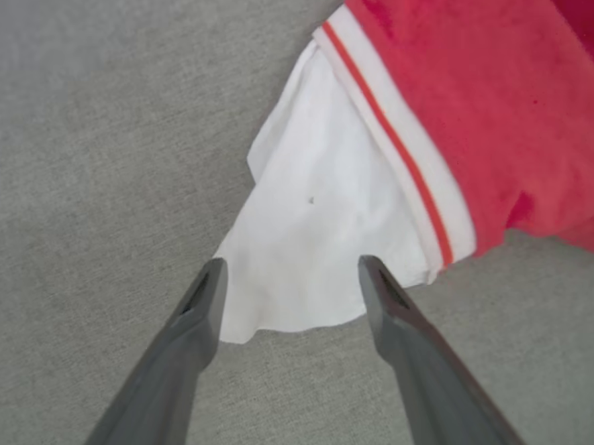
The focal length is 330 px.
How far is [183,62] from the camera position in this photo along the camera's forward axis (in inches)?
7.06

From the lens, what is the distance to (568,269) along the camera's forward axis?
6.74 inches

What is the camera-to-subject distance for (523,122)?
16.1 centimetres

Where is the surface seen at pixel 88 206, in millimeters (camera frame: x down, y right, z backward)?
(-9, -111, -174)

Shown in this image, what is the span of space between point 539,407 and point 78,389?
0.24 metres

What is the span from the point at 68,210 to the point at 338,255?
144mm

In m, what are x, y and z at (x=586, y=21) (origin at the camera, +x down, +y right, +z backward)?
(-0.114, 0.164, -0.178)

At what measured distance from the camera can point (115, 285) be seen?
17.0 cm

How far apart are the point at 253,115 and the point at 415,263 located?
0.11 m

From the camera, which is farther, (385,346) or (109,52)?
(109,52)

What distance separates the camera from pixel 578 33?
178 mm

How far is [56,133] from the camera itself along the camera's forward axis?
17.8 cm

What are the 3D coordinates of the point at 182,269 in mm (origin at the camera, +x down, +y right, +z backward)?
(24, -59, -170)

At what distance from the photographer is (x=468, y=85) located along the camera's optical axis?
164mm

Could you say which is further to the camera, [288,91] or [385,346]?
[288,91]

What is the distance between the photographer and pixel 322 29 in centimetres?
16.6

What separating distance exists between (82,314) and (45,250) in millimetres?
40

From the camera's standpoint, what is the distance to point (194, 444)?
0.17 metres

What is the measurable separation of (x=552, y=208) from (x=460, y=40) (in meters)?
0.10

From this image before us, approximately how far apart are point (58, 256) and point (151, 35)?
0.13 m

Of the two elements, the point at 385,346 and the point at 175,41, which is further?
the point at 175,41
